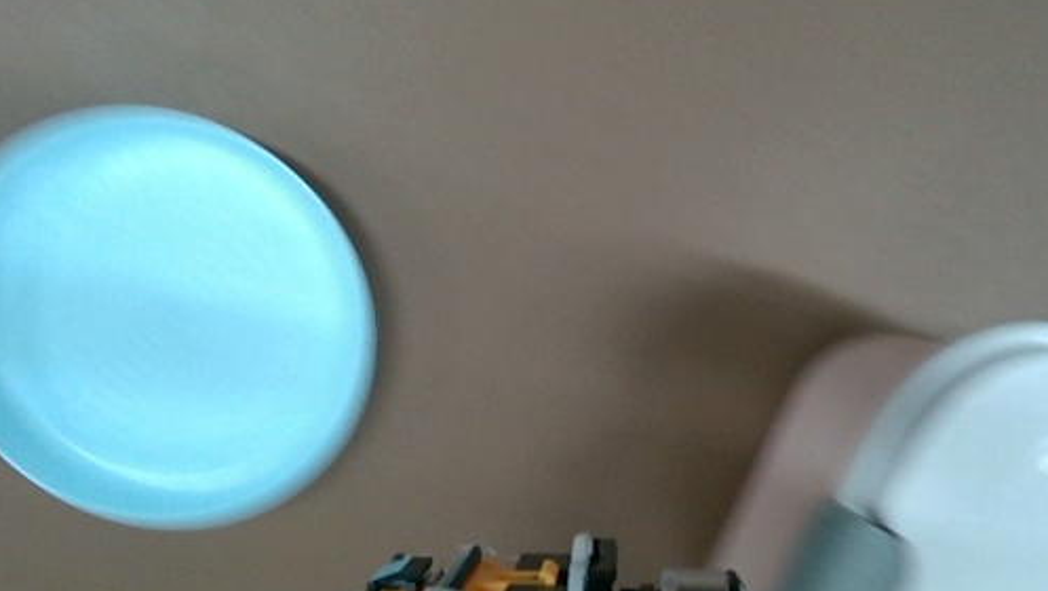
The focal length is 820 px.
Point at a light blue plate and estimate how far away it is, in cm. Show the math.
Pixel: (152, 321)
Endpoints: (8, 459), (293, 174)
Apparent span = √((293 - 8)² + (459 - 174)²) = 403 px
Actual span ≈ 18.4 cm
Depth = focal length × actual span / apparent span = 820 × 18.4 / 403 = 37.4 cm
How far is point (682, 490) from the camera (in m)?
0.421
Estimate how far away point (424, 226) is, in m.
0.384
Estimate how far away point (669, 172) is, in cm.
39.1
